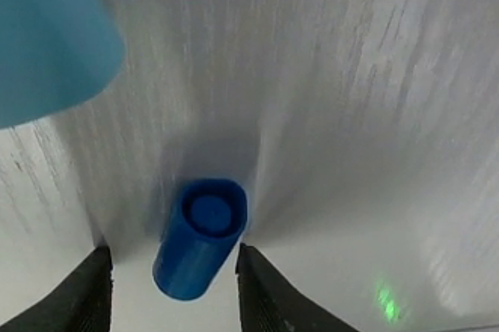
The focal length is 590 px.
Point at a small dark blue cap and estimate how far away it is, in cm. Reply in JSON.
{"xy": [210, 210], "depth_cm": 12.5}
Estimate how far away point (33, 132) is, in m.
0.11
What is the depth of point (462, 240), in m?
0.16
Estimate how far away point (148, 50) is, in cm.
9.3
